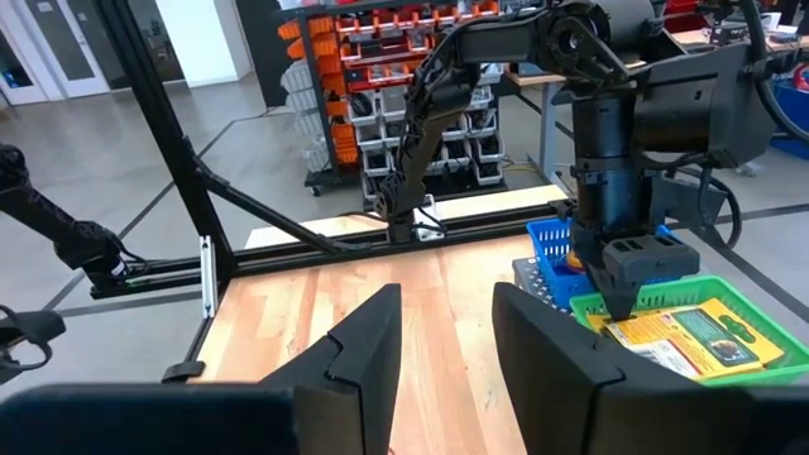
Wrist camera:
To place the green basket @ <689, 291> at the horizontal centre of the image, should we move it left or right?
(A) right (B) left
B
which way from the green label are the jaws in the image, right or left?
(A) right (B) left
B
